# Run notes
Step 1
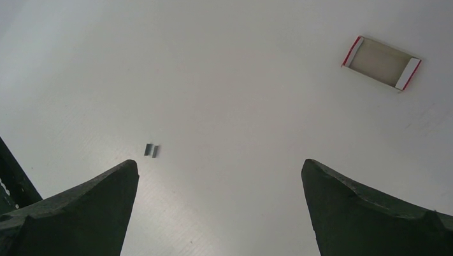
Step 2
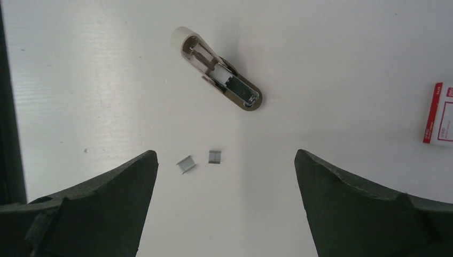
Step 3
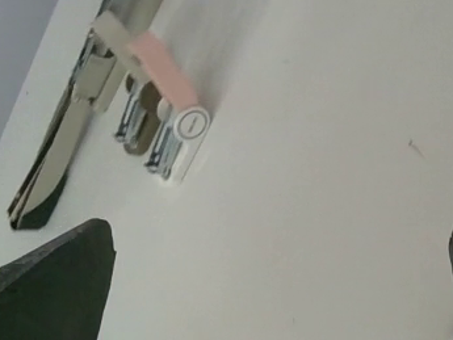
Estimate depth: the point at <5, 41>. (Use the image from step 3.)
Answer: 0.662 m
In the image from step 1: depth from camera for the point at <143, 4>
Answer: 0.388 m
